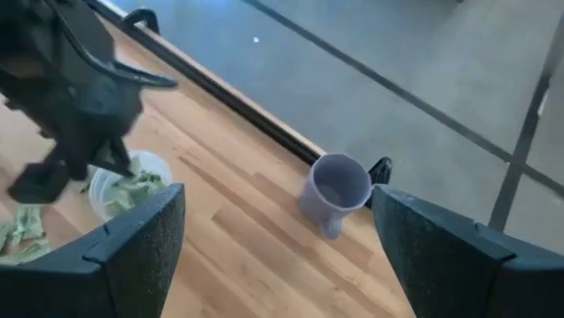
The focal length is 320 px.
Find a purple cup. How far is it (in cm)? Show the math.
Position in the image: (337, 189)
Opposite edges: (309, 219), (356, 162)
Span in the image = √((356 - 309)² + (219 - 162)²) = 74 px
Physical span ≈ 11.3 cm
Depth = focal length · physical span / span in the image = 320 · 11.3 / 74 = 48.9 cm
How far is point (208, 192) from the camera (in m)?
0.52
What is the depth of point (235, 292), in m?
0.45
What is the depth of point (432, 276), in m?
0.08
